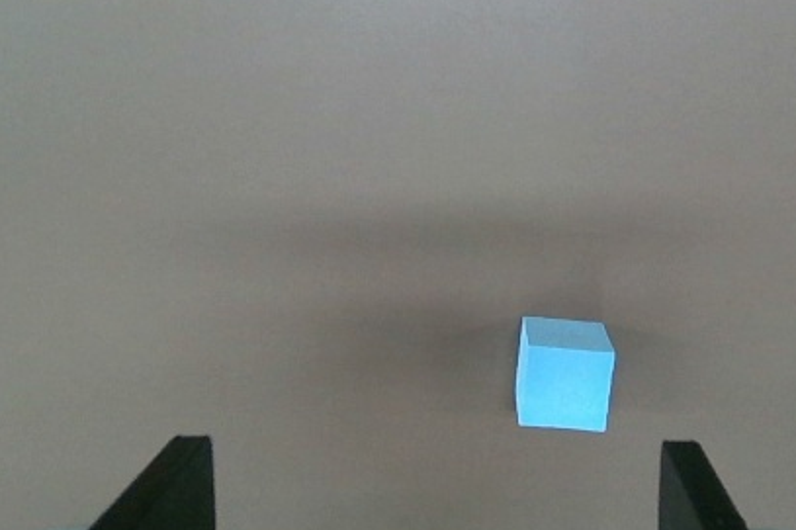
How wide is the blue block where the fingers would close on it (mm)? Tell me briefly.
64 millimetres, roughly.
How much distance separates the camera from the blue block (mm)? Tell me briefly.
That's 519 millimetres.
